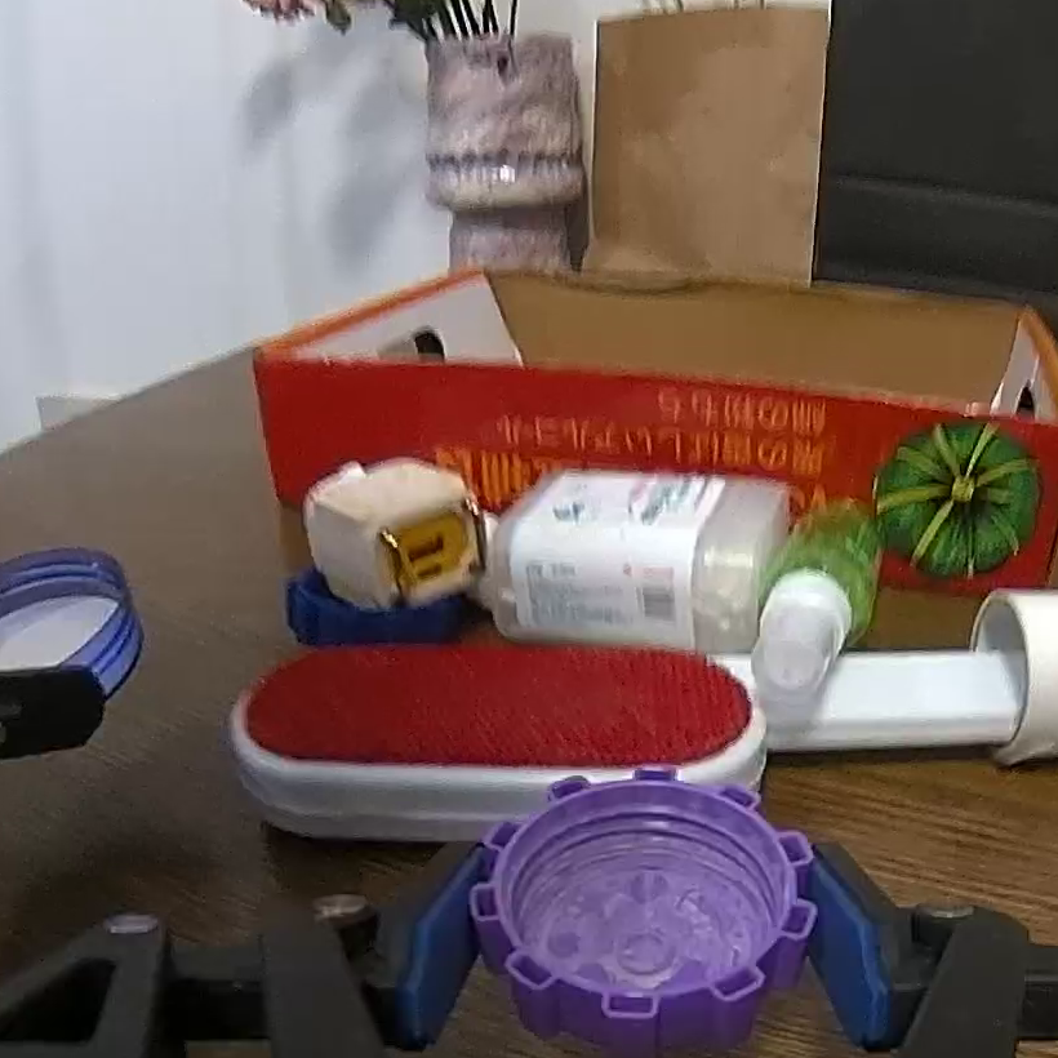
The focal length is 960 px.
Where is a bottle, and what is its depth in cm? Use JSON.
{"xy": [631, 554], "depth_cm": 27.2}
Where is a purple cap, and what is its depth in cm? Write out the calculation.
Location: (644, 921)
Edges: (477, 940), (808, 897)
Apparent size = sqrt((808 - 477)^2 + (940 - 897)^2) = 334 px
True size ≈ 4.4 cm
Distance = focal length * true size / apparent size = 960 * 4.4 / 334 = 12.6 cm
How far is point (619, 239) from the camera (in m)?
0.740
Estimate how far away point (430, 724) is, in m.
0.218
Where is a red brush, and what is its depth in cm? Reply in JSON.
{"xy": [502, 721], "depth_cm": 21.9}
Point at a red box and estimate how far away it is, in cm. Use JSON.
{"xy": [644, 450], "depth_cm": 33.9}
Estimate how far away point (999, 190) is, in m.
0.559
